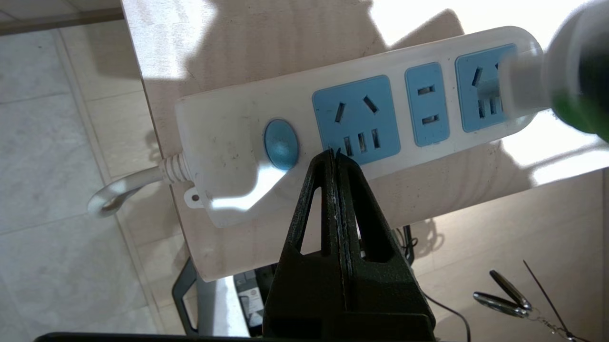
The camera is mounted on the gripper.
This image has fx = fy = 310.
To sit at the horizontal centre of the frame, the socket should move left.
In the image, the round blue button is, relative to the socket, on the left.
